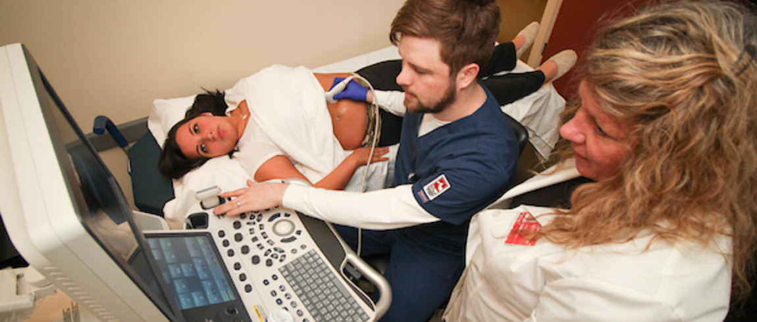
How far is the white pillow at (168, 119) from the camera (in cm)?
165.8
